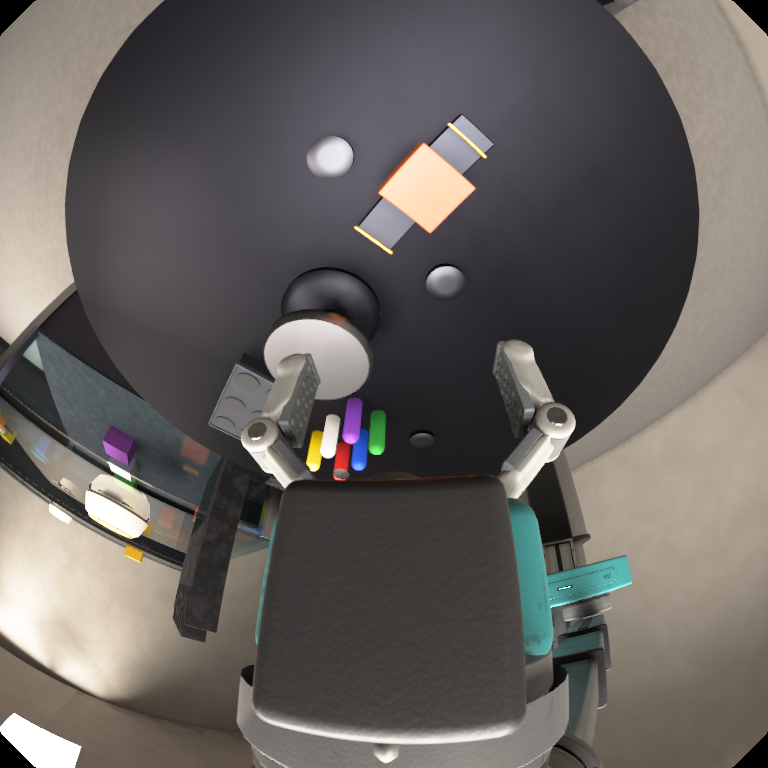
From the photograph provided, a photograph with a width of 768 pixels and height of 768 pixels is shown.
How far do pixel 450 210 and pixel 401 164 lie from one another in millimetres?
69

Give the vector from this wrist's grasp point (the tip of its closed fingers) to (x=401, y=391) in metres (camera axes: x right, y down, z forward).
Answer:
(0.023, 0.023, 0.431)

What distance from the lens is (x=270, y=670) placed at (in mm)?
23

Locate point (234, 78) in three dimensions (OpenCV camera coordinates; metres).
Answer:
(-0.166, -0.339, 0.197)

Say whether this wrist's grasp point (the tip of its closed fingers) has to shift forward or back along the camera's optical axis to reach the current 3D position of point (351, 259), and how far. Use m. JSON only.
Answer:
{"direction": "forward", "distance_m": 0.257}

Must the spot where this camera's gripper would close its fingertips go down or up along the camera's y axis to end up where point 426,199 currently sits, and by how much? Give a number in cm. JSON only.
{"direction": "up", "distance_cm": 17.4}

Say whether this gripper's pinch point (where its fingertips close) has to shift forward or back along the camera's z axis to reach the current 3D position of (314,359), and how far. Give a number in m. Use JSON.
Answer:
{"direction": "forward", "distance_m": 0.234}

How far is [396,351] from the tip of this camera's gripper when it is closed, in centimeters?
36.8

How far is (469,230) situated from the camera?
340 mm

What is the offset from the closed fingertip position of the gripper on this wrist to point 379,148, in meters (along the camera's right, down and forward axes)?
(-0.013, -0.248, 0.154)

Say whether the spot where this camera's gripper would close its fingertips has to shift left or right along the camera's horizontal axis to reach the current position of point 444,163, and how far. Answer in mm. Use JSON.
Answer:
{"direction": "right", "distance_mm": 50}

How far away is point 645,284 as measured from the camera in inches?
14.02

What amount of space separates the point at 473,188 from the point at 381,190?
9.1 cm

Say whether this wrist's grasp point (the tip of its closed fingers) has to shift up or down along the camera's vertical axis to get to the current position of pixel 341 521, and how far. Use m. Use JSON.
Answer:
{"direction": "down", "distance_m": 0.027}

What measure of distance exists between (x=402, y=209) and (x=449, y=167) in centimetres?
6.5

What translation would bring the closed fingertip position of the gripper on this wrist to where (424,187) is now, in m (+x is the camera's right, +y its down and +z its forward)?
(0.032, -0.183, 0.143)

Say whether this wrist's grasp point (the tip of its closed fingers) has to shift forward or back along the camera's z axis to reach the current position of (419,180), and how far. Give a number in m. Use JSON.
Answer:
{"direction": "forward", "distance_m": 0.138}

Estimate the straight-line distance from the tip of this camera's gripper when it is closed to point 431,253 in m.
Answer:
0.296

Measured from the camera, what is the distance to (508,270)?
0.375 m

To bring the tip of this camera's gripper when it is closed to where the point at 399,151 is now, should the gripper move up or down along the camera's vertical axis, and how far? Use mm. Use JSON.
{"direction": "up", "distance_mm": 245}
